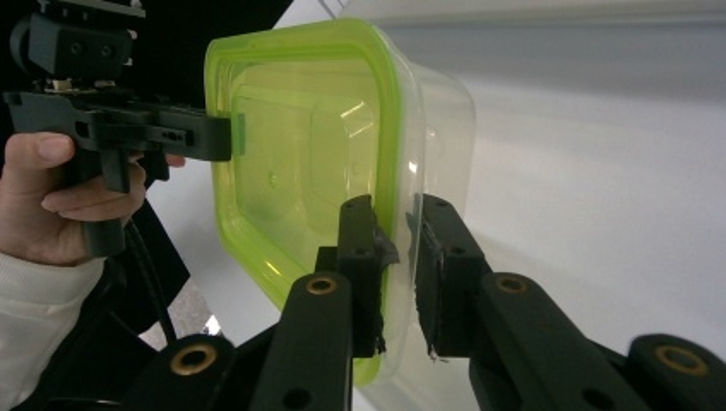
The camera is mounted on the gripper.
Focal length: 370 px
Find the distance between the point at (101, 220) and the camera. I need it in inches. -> 10.5 in or so.
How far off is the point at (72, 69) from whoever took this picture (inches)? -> About 9.0 in.
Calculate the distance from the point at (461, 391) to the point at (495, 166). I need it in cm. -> Around 11.8 cm.
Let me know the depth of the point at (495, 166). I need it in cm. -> It's roughly 21.0 cm from the lens.
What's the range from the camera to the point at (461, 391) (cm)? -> 16.7 cm, roughly.
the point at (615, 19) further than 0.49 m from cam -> No.
